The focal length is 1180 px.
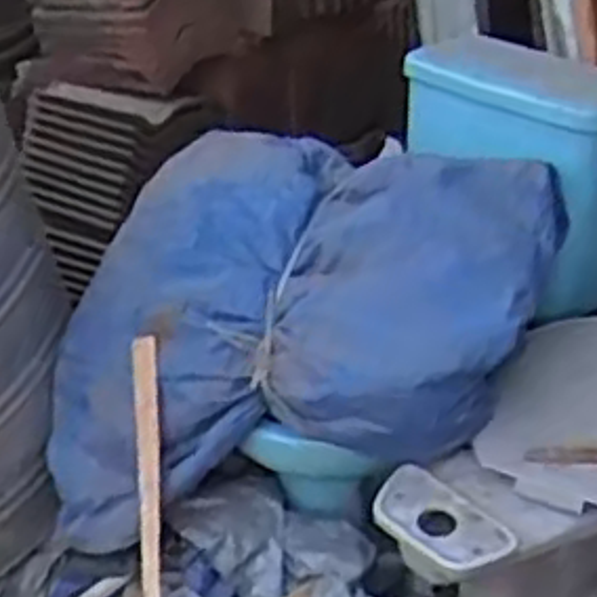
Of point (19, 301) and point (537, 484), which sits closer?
point (537, 484)

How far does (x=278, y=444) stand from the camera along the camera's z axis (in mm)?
1782

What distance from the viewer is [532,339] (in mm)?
1855

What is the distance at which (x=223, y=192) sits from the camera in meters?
1.832

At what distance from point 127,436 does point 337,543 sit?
0.365 m

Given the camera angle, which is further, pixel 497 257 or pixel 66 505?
pixel 66 505

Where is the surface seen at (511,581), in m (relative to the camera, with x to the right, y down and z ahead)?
(0.351, 0.466, 1.948)

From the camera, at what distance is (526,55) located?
80.96 inches

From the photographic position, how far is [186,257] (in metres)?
1.759

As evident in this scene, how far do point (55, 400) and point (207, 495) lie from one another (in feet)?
1.118

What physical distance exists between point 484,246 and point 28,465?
0.839m

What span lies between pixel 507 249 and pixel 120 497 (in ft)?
2.296

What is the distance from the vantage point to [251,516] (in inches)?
71.41

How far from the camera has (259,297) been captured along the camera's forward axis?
1.769 metres

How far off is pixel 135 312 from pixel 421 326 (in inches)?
16.74

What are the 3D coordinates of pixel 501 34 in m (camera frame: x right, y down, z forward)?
(0.361, -0.470, 2.105)

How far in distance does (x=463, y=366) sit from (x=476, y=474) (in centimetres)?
15.9

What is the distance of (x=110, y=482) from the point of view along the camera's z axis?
1828 millimetres

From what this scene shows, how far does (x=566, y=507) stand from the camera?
1628mm

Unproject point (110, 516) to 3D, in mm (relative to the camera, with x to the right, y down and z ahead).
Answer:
(-294, 340, 1832)
